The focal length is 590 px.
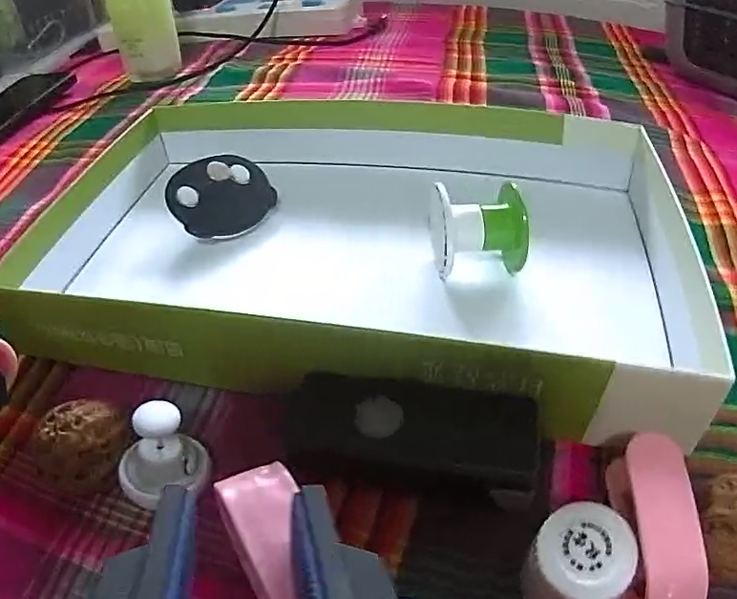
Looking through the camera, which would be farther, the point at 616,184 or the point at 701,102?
the point at 701,102

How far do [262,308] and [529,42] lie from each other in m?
0.358

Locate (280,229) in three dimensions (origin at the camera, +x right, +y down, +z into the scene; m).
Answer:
(-0.037, -0.030, 0.246)

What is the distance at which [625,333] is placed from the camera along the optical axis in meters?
0.194

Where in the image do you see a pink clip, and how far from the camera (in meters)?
[265, 539], 0.102 meters

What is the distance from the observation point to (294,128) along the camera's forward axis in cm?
27.3

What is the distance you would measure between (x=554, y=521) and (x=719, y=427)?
0.264 ft

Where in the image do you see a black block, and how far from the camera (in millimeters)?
[418, 429], 145 millimeters

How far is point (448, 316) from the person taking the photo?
203 mm

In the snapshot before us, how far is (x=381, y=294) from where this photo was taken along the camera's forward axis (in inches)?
8.36

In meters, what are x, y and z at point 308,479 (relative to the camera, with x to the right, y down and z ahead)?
(-0.016, 0.050, 0.158)

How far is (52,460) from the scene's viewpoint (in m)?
0.137

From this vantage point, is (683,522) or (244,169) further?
(244,169)

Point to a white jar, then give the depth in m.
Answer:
[580, 563], 0.120 m

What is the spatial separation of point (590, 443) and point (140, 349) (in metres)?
0.141

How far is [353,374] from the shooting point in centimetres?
16.0

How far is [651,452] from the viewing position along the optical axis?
0.135 meters

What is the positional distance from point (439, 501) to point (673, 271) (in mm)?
119

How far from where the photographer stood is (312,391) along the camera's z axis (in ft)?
0.513

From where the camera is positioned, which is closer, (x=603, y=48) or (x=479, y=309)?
(x=479, y=309)

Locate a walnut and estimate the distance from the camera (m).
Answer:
(74,438), 0.139 m
